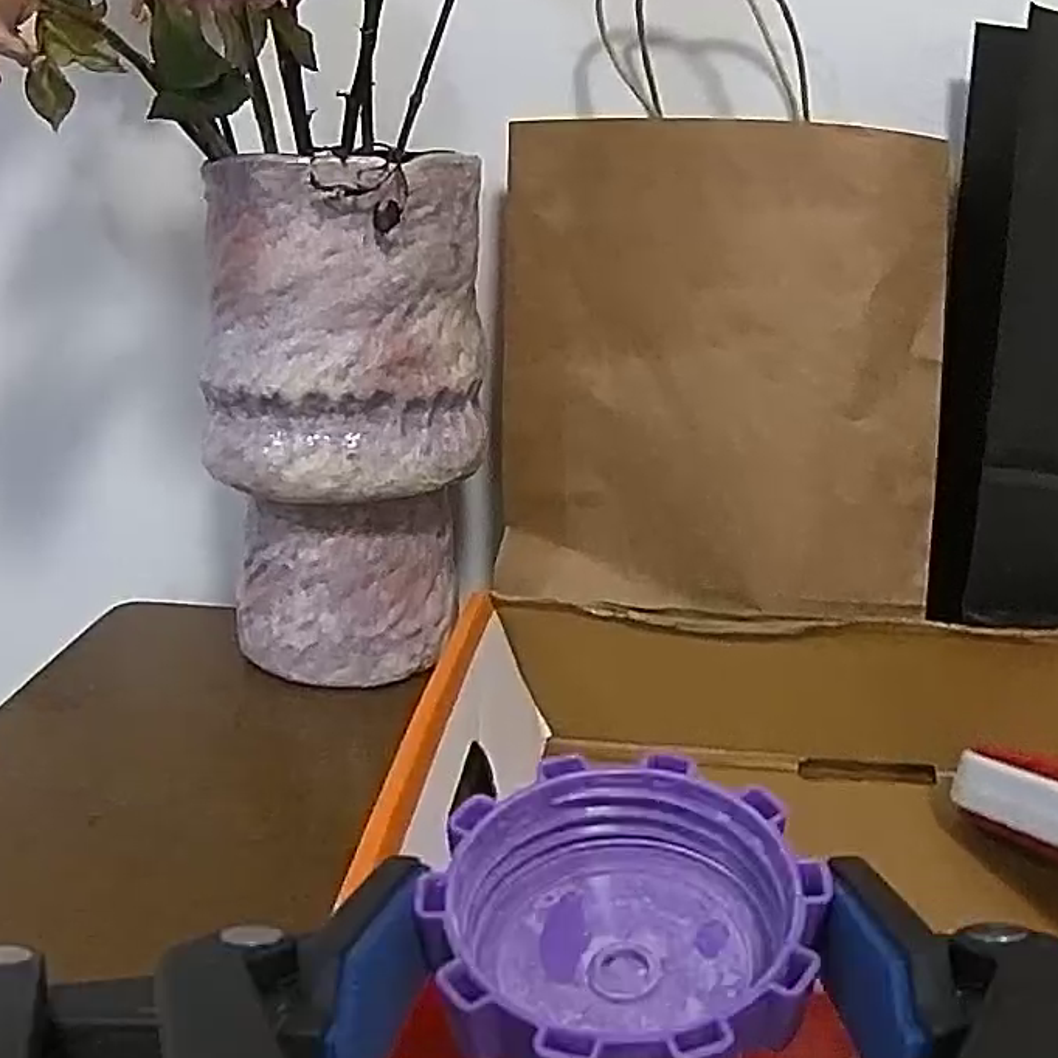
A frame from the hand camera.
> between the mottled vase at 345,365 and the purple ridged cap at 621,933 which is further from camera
mottled vase
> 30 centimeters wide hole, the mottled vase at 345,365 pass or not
Yes
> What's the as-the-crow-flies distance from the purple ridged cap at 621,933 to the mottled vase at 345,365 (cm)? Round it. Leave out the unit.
35
